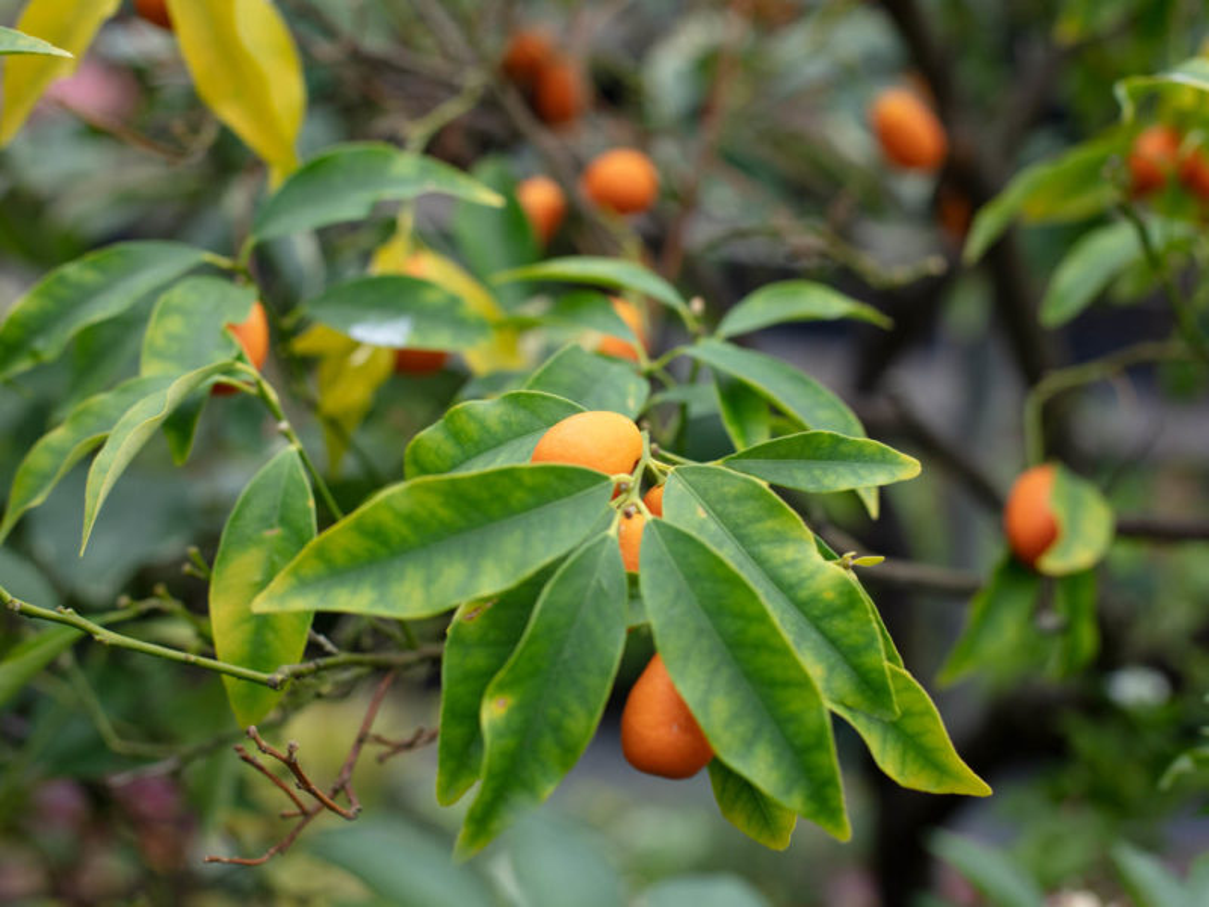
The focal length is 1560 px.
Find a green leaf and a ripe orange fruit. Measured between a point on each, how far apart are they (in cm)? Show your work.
Green leaf: at (440, 543), depth ~ 33.4 cm
Ripe orange fruit: at (661, 727), depth ~ 35.4 cm
Offset across the image ~ 6.4 cm
Depth offset = 35.4 - 33.4 = 2.0 cm
Distance = sqrt(offset across the image**2 + depth offset**2) = sqrt(6.4**2 + 2.0**2) = 6.7 cm
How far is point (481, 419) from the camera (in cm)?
36.8
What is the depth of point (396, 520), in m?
0.332
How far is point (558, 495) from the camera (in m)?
0.338
